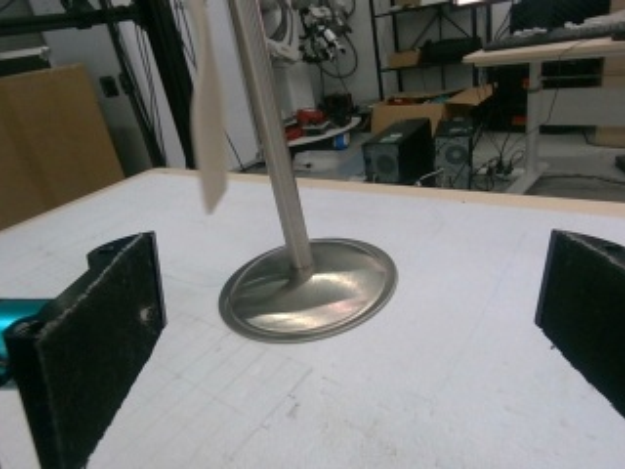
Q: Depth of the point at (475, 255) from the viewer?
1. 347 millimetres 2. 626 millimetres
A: 1
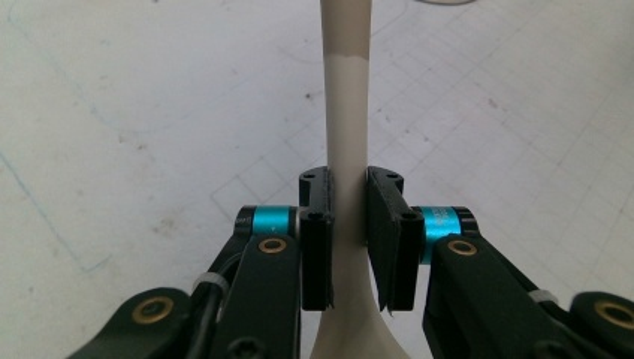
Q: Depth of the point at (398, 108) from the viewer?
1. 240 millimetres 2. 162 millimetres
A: 1
